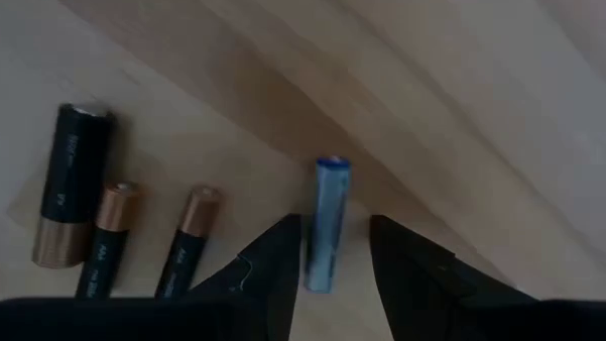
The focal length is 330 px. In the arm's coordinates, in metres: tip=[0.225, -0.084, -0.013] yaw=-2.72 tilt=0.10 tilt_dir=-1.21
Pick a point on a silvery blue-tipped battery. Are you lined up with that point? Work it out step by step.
Silvery blue-tipped battery: at (334, 166)
Spot straight below the gripper: (333, 227)
Error right in the image ≈ -0.001 m
Error up in the image ≈ 0.022 m
Image right, in the arm's axes = (cos(yaw), sin(yaw)) = (cos(-2.72), sin(-2.72)) = (-0.912, -0.409)
Image up, in the arm's axes = (-sin(yaw), cos(yaw)) = (0.409, -0.912)
Move = error right · image right + error up · image up = -0.001 · (-0.912, -0.409) + 0.022 · (0.409, -0.912) = (0.010, -0.020) m
New position = tip + move = (0.225, -0.084) + (0.010, -0.020) = (0.235, -0.104) m
Distance to move = √(0.010² + (-0.020)²) = 0.022 m
Lined up (within 0.02 m)? 0.022 ≥ 0.02, so no
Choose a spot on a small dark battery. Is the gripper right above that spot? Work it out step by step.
Small dark battery: at (85, 121)
Spot straight below the gripper: (333, 227)
Error right in the image ≈ -0.069 m
Error up in the image ≈ 0.036 m
Image right, in the arm's axes = (cos(yaw), sin(yaw)) = (cos(-2.72), sin(-2.72)) = (-0.912, -0.409)
Image up, in the arm's axes = (-sin(yaw), cos(yaw)) = (0.409, -0.912)
Move = error right · image right + error up · image up = -0.069 · (-0.912, -0.409) + 0.036 · (0.409, -0.912) = (0.078, -0.005) m
New position = tip + move = (0.225, -0.084) + (0.078, -0.005) = (0.303, -0.089) m
Distance to move = √(0.078² + (-0.005)²) = 0.078 m
Lined up (within 0.02 m)? 0.078 ≥ 0.02, so no
